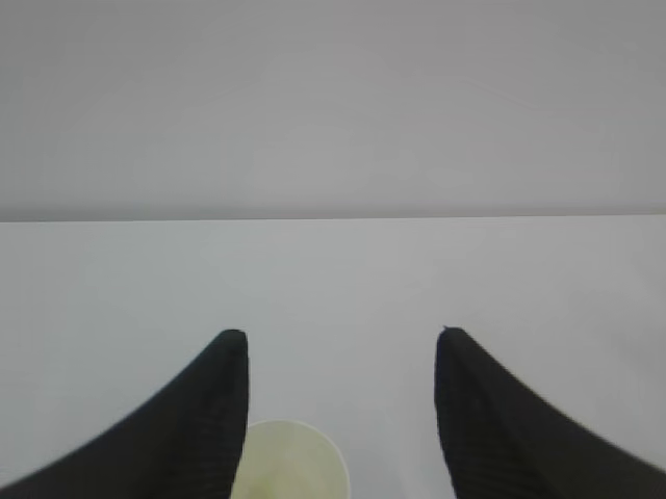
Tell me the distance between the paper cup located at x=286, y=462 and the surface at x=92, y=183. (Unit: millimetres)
386 mm

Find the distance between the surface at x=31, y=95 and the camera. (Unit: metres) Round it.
0.47 m

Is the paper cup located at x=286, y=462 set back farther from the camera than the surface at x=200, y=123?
no

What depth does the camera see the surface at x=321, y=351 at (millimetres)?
417 mm

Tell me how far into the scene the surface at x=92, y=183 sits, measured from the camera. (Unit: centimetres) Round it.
54 cm

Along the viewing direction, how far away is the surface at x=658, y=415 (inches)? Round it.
16 in

